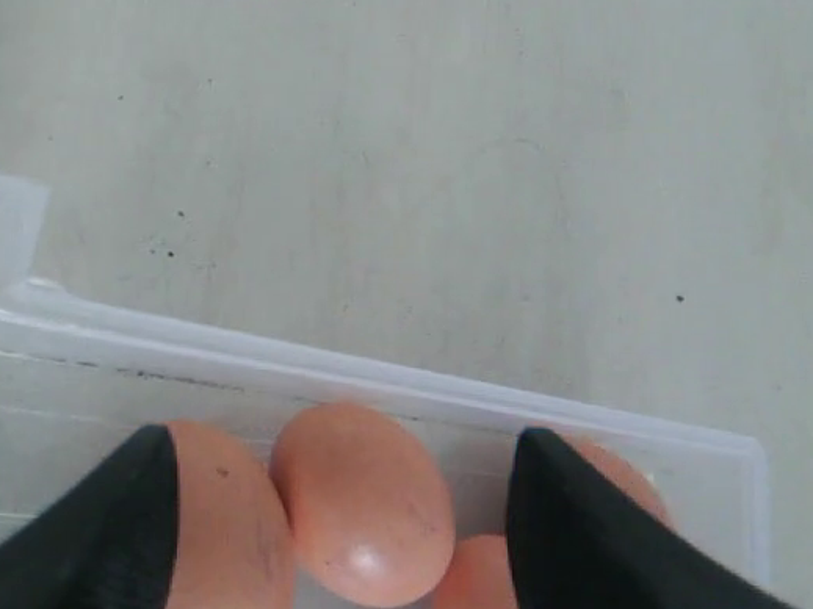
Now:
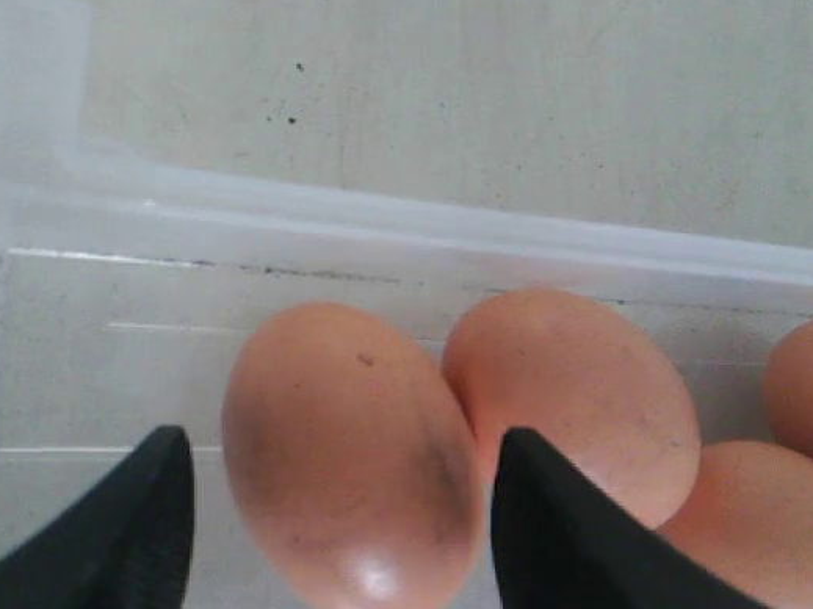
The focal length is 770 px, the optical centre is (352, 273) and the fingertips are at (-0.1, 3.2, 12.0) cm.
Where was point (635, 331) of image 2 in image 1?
[417, 444]
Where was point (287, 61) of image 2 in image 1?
[171, 209]
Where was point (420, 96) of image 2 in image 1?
[275, 244]
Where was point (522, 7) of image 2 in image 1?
[357, 186]
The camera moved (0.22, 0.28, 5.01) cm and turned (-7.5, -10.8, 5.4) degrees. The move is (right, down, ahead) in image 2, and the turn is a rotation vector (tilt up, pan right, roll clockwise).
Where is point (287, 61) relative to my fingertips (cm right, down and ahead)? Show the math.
Same point in image 1: (171, 209)
Lens distortion: small
Without the rotation = (171, 209) rotated by (7.5, 10.8, -5.4) degrees = (308, 119)
Shift in y = 119 - 61 = 58 px
Pixels from centre = 119 - 273 = -154 px
Depth = (focal length * move down - pixels from centre * move ahead) / shift = (770 * 0.28 - (-154) * 5.01) / 58 = (215.6 - (-771.54)) / 58 = 987.14 / 58 = 17.0 cm
Right of the camera = (x - centre x) * depth / focal length = (287 - 352) * 17.0 / 770 = -1.4 cm
Down from the camera = (y - centre y) * depth / focal length = (61 - 273) * 17.0 / 770 = -4.7 cm
Offset = (right, down, depth) - fingertips = (-1.4, -4.7, 17.0) - (-0.1, 3.2, 12.0) = (-1.3, -7.9, 5.0) cm
Between the fingers? no
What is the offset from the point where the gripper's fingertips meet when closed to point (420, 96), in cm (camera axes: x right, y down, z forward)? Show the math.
Same point in image 1: (275, 244)
Lens distortion: small
Without the rotation = (275, 244) rotated by (7.5, 10.8, -5.4) degrees = (413, 143)
Shift in y = 143 - 96 = 47 px
Pixels from centre = 143 - 273 = -130 px
Depth = (focal length * move down - pixels from centre * move ahead) / shift = (770 * 0.28 - (-130) * 5.01) / 47 = (215.6 - (-651.3)) / 47 = 866.9 / 47 = 18.4 cm
Right of the camera = (x - centre x) * depth / focal length = (420 - 352) * 18.4 / 770 = 1.6 cm
Down from the camera = (y - centre y) * depth / focal length = (96 - 273) * 18.4 / 770 = -4.2 cm
Offset = (right, down, depth) - fingertips = (1.6, -4.2, 18.4) - (-0.1, 3.2, 12.0) = (1.7, -7.4, 6.4) cm
Between the fingers? no
